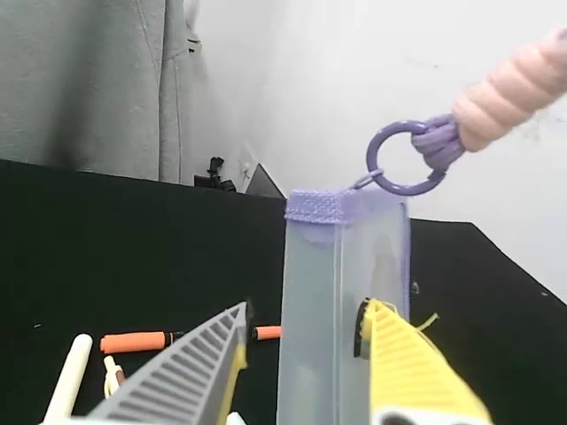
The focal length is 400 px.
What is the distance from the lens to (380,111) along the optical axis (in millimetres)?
1056

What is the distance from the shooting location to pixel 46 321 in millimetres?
286

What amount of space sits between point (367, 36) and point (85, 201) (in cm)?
98.2

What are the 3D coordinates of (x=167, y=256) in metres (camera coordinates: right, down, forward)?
(-0.099, 0.045, 0.376)

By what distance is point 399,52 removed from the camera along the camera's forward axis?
101.9 cm

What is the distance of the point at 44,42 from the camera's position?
0.514 metres

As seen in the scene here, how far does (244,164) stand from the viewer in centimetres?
179.3

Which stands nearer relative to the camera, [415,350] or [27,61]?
[415,350]

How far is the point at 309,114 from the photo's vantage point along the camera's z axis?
1361mm

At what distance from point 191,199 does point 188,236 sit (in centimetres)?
7.1

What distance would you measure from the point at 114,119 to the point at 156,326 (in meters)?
0.418

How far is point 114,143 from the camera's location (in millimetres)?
643

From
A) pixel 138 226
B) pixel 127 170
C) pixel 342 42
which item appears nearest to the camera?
pixel 138 226

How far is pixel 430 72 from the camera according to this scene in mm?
924

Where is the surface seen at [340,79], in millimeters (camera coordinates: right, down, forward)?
(203, -394, 1229)

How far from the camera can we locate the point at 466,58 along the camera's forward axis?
84.3 cm

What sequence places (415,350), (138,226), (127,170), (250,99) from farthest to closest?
(250,99) > (127,170) > (138,226) > (415,350)

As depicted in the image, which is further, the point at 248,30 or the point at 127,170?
the point at 248,30

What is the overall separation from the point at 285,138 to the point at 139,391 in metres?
1.440

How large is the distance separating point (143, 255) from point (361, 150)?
2.786ft

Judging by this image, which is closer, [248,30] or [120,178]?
[120,178]

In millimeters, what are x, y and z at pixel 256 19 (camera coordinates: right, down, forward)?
(-70, -758, 1613)

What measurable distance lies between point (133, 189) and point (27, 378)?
23.0 cm
